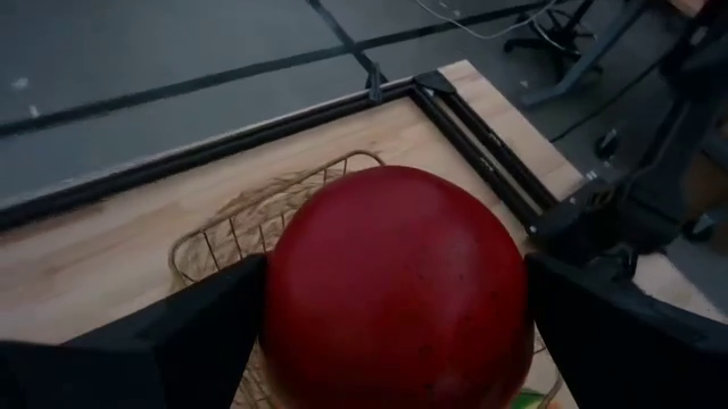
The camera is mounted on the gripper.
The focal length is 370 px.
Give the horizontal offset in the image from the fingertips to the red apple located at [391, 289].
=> left: 5 mm
